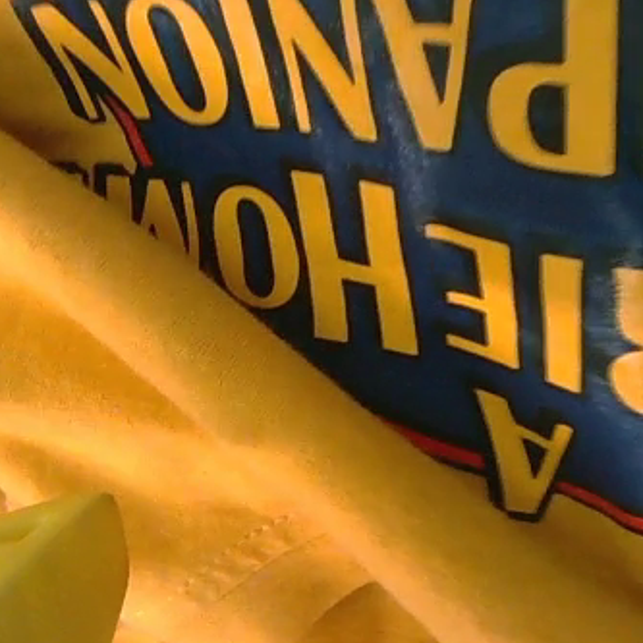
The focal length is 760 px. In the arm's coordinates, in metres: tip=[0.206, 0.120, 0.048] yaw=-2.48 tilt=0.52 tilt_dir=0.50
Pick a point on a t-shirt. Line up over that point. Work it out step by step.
T-shirt: pixel (242, 161)
Where the gripper would land: (498, 411)
Error right in the image ≈ -0.042 m
Error up in the image ≈ 0.036 m
Image right, in the arm's axes = (cos(yaw), sin(yaw)) = (cos(-2.48), sin(-2.48)) = (-0.789, -0.614)
Image up, in the arm's axes = (-sin(yaw), cos(yaw)) = (0.614, -0.789)
Move = error right · image right + error up · image up = -0.042 · (-0.789, -0.614) + 0.036 · (0.614, -0.789) = (0.055, -0.003) m
Goal = tip + move = (0.206, 0.120) + (0.055, -0.003) = (0.261, 0.117) m
Distance to move = √(0.055² + (-0.003)²) = 0.055 m
Lined up to begin with (within 0.02 m)? 0.055 ≥ 0.02, so no
